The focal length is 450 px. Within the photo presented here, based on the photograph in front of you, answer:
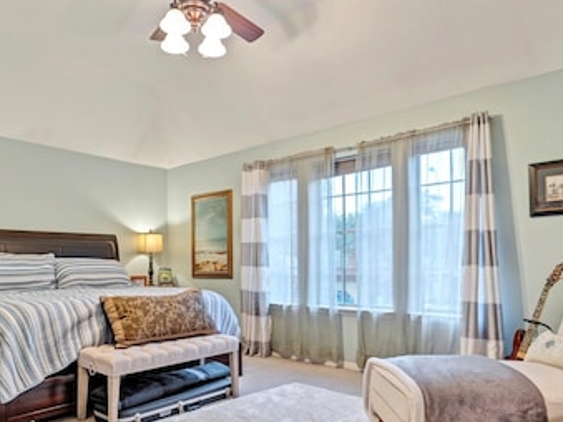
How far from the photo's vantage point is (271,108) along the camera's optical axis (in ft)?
15.7

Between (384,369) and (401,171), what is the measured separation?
2143 millimetres

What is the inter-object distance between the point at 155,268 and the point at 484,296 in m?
4.39

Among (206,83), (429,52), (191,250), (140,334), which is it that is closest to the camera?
(140,334)

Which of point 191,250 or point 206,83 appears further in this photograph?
point 191,250

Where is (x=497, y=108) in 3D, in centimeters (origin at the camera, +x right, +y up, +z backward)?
(172, 79, -377)

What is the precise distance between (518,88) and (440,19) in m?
0.86

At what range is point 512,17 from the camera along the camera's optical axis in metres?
3.29

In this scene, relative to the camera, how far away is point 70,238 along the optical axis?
5311 millimetres

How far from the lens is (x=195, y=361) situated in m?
3.35

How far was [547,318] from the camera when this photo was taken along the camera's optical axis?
11.0 ft

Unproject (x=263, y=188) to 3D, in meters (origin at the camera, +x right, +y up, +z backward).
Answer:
(-0.22, 0.23, -5.12)

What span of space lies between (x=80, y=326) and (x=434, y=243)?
9.65 ft

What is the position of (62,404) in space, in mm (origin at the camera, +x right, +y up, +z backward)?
(-1479, -1305, -2795)

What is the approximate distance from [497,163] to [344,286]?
5.79ft

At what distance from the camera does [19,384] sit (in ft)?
8.25

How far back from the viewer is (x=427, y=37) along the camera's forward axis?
3583mm

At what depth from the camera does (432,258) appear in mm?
3950

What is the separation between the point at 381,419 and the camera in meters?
2.63

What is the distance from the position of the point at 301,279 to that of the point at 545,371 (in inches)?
104

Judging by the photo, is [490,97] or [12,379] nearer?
[12,379]

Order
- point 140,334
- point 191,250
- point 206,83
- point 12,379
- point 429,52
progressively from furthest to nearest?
point 191,250, point 206,83, point 429,52, point 140,334, point 12,379
